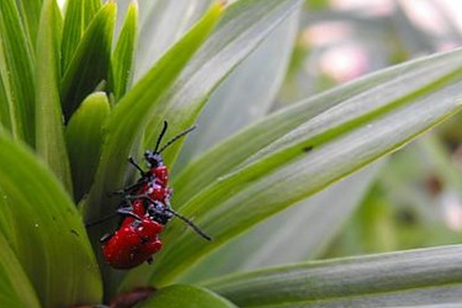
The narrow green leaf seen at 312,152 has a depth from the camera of 10 cm.
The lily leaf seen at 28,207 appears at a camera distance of 9 cm.
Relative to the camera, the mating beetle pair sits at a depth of 10 cm.
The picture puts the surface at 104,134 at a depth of 9 cm.
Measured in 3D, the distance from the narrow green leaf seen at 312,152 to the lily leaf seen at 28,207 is 2 cm.
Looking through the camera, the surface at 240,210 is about 10 cm away.
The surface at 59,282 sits 10 cm from the camera.
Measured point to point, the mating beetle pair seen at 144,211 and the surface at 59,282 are 1 cm apart.
